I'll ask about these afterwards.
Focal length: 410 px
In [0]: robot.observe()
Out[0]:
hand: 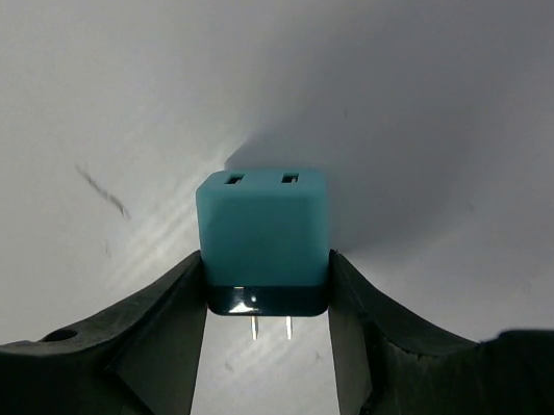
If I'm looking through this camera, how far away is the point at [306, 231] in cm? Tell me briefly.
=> 12.0 centimeters, roughly.
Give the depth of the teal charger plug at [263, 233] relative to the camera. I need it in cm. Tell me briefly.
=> 12.1 centimeters from the camera.
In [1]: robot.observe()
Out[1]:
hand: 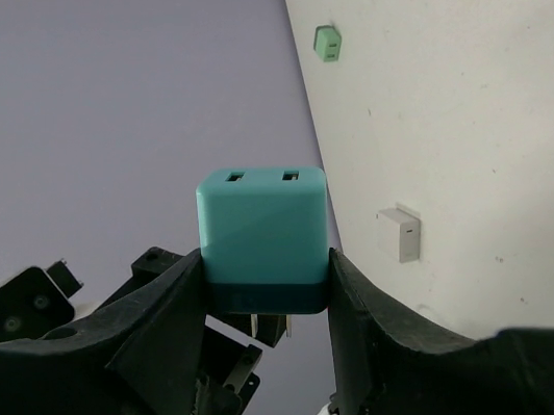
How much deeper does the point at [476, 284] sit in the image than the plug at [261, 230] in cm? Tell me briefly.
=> Close to 29.4 centimeters.
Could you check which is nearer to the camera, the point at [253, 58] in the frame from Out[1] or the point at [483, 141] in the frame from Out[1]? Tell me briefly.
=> The point at [483, 141] in the frame from Out[1] is nearer.
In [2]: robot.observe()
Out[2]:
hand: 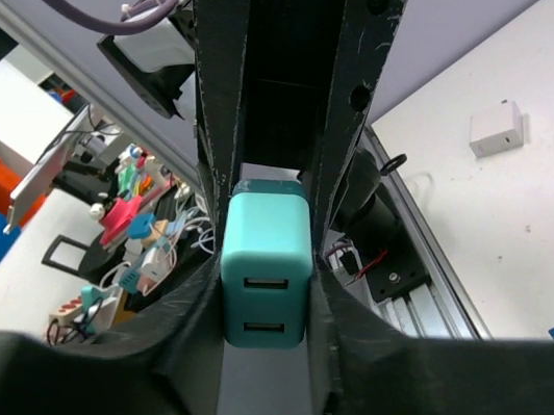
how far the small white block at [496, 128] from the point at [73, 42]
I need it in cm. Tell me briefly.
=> Just about 62.8 centimeters.
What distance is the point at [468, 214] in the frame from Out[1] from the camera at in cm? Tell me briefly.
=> Roughly 41.3 centimeters from the viewpoint.
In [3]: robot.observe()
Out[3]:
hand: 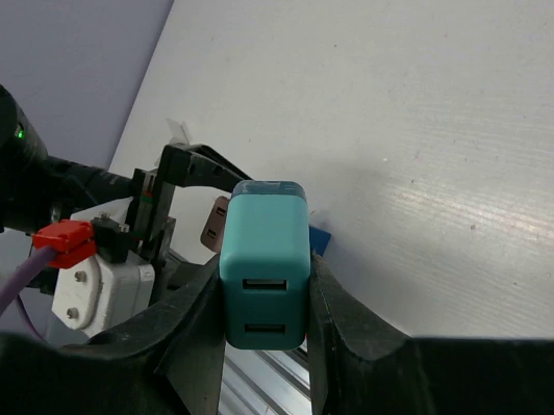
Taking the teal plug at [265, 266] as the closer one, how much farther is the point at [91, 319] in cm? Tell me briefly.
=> I'd say 8.7 centimeters.
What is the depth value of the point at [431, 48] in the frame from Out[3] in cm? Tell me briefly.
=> It's about 33.9 centimeters away.
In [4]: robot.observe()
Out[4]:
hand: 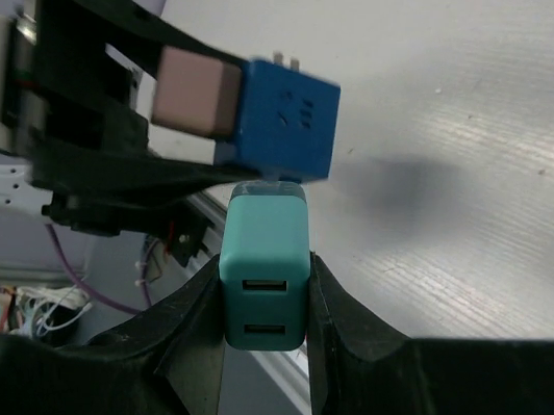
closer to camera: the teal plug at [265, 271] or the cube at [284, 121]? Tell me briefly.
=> That would be the teal plug.
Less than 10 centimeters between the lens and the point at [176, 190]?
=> No.
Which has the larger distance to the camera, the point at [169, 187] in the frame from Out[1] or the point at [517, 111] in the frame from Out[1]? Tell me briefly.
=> The point at [169, 187] in the frame from Out[1], by depth.
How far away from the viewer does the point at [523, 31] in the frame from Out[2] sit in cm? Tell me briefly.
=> Around 62.3 centimeters.
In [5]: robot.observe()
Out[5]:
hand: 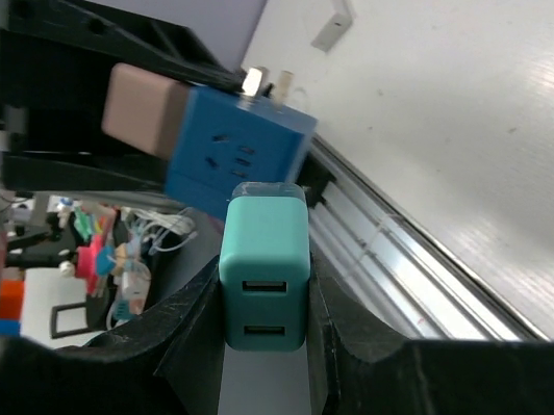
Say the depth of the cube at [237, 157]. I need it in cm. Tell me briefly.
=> The camera is 20.0 centimeters from the cube at [237, 157].
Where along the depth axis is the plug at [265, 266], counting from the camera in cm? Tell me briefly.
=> 11.2 centimeters or so.
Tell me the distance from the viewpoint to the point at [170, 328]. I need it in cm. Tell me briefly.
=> 8.1 centimeters or so.
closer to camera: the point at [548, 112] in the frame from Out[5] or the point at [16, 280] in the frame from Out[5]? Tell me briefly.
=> The closer one is the point at [548, 112] in the frame from Out[5].
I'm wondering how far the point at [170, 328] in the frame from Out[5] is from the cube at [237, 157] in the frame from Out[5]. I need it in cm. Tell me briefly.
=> I'd say 12.8 centimeters.
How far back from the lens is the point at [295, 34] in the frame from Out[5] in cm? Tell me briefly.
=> Estimated at 63.5 centimeters.
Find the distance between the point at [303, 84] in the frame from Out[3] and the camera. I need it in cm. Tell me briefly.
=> Looks like 44.5 centimeters.
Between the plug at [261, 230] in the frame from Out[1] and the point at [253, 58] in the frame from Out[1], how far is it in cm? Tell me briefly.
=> Roughly 76.7 centimeters.
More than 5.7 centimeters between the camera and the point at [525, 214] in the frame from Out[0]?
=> Yes.
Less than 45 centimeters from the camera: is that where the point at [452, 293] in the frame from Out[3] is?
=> Yes.
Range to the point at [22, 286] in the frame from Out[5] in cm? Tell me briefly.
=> It's 277.0 centimeters away.
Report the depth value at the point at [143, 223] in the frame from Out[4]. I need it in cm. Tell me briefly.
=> The depth is 52.2 centimeters.
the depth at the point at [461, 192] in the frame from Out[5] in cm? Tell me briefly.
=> It's 35.4 centimeters away.
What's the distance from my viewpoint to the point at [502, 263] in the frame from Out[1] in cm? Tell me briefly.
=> Approximately 37.7 centimeters.
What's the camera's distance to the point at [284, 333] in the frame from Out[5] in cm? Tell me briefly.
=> Approximately 12.0 centimeters.
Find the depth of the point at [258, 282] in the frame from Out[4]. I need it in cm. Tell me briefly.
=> The camera is 11.7 centimeters from the point at [258, 282] in the frame from Out[4].
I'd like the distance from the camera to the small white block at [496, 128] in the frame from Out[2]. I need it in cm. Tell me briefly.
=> 49.0 centimeters.
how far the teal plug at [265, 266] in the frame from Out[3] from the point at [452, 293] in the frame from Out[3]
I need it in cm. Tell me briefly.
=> They're about 20.4 centimeters apart.
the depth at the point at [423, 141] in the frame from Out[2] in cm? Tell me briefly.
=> The camera is 61.9 centimeters from the point at [423, 141] in the frame from Out[2].
